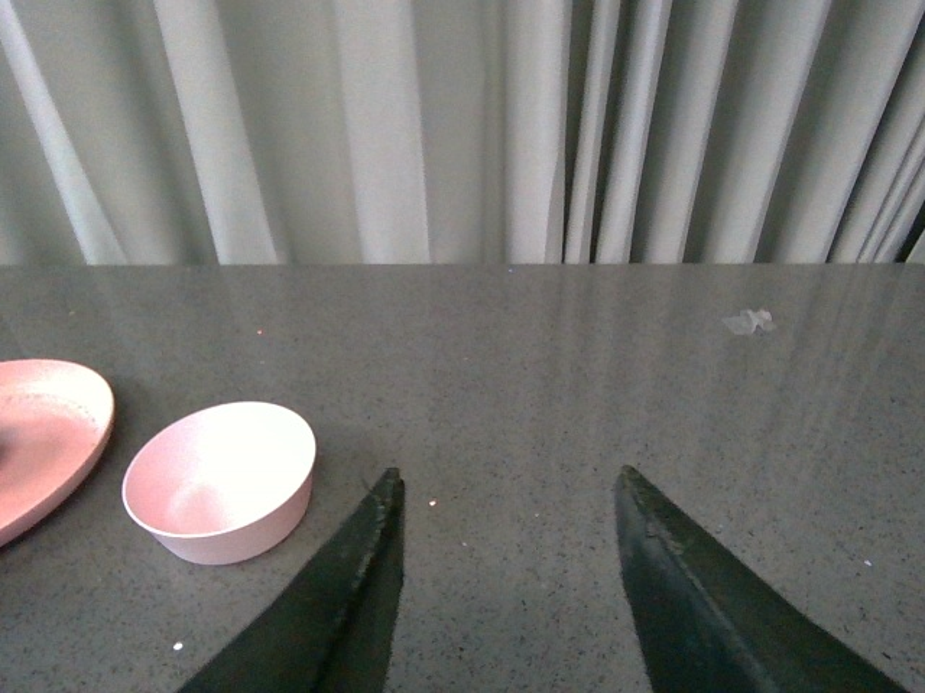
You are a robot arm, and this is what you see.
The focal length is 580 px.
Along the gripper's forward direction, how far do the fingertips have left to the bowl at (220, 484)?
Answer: ~23.6 cm
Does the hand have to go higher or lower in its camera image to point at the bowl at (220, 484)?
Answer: down
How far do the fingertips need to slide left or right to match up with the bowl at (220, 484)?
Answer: left: 18.5 cm
